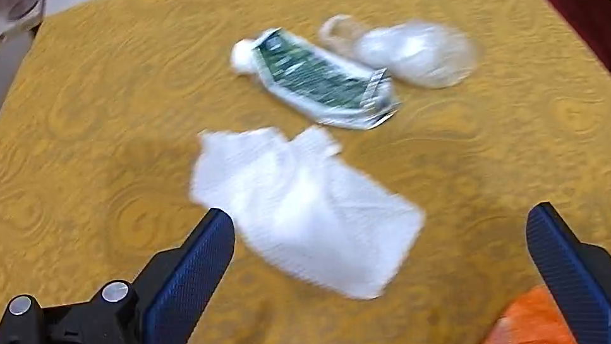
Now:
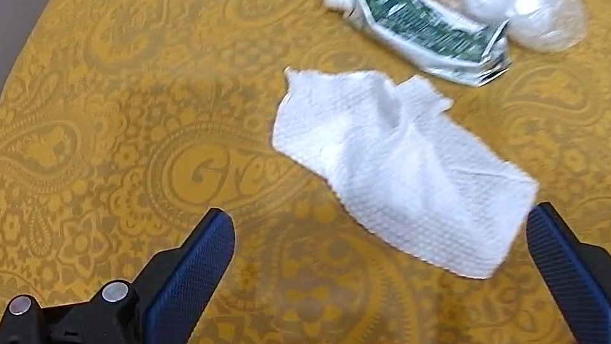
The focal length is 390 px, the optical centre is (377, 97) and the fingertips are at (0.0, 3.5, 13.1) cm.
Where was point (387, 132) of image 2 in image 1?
[283, 179]
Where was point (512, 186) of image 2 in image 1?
[398, 216]
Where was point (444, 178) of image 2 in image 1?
[333, 215]
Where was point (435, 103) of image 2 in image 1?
[323, 150]
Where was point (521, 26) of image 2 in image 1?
[408, 68]
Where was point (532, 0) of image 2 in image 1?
[417, 43]
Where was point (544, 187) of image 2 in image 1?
[432, 214]
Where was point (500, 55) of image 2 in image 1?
[385, 99]
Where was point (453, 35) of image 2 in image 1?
[346, 84]
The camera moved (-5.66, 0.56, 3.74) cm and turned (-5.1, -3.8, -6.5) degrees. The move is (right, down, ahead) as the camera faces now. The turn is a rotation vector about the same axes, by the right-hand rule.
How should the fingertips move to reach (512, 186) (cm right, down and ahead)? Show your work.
Match in image 1: (398, 216)
Lens distortion: too large to triangulate
Estimated depth ≈ 21.6 cm
Right of the camera ≈ 8.0 cm
Down from the camera ≈ 5.3 cm
Offset = (right, down, depth) - fingertips = (8.0, 5.3, 21.6) - (0.0, 3.5, 13.1) = (8.0, 1.8, 8.5) cm
If I closed now, would that point be between the fingertips? no
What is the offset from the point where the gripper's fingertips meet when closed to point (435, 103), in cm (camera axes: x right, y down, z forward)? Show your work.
Match in image 1: (323, 150)
Lens distortion: small
With the camera's turn undone = (323, 150) rotated by (5.1, 3.8, 6.5) degrees = (346, 110)
Disparity in x = 346 - 435 = -89 px
Pixels from centre = 346 - 377 = -31 px
Depth = (focal length × move right - pixels from centre × move ahead) / disparity = (390 × (-5.66) - (-31) × 3.74) / (-89) = (-2207.4 - (-115.94)) / (-89) = -2091.46 / (-89) = 23.5 cm
Right of the camera = (x - centre x) × depth / focal length = (435 - 377) × 23.5 / 390 = 3.5 cm
Down from the camera = (y - centre y) × depth / focal length = (103 - 97) × 23.5 / 390 = 0.4 cm
Offset = (right, down, depth) - fingertips = (3.5, 0.4, 23.5) - (0.0, 3.5, 13.1) = (3.5, -3.1, 10.4) cm
If I closed now, would that point be between the fingertips? no
